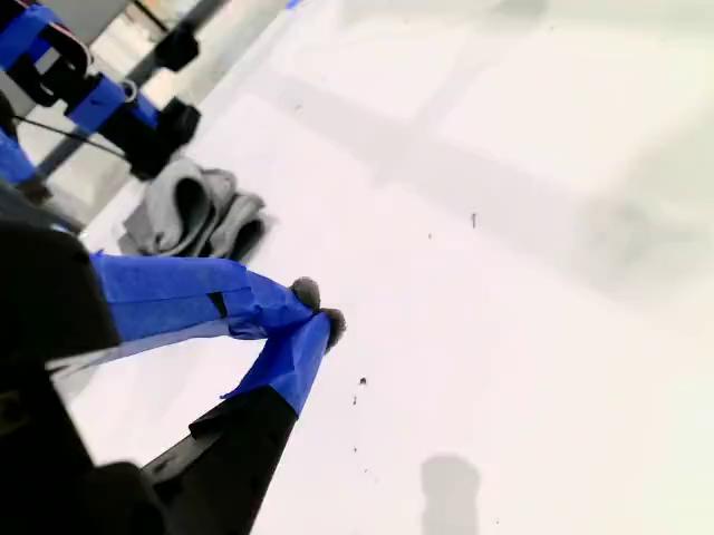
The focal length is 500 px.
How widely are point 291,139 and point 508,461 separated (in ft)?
1.036

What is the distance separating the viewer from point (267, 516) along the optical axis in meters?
0.206

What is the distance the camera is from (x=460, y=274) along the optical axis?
0.210 meters

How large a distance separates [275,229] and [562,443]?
0.780 ft

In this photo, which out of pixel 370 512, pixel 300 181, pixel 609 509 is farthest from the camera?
pixel 300 181

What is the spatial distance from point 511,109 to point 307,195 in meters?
0.146

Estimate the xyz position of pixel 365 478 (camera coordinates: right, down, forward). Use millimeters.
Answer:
(2, 79, 187)

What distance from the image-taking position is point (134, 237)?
409mm

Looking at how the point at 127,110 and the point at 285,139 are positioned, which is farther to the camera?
the point at 127,110

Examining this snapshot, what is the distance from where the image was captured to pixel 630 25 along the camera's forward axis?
0.220 meters

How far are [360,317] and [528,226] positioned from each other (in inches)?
3.36

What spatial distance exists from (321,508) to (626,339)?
0.124 metres

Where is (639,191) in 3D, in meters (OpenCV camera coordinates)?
(0.097, -0.026, 0.176)

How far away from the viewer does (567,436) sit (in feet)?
0.494

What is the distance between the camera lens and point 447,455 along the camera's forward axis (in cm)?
17.2

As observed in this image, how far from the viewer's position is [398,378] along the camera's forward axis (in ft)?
0.663

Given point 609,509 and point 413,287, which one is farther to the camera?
point 413,287

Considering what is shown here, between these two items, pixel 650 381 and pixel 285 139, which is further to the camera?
pixel 285 139

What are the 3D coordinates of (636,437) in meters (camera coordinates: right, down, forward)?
(0.075, 0.047, 0.139)

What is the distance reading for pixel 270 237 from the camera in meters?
0.338

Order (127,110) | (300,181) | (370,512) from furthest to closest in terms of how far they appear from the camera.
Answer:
(127,110), (300,181), (370,512)

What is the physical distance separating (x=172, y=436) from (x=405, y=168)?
0.195 meters

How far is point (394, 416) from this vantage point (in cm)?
19.4
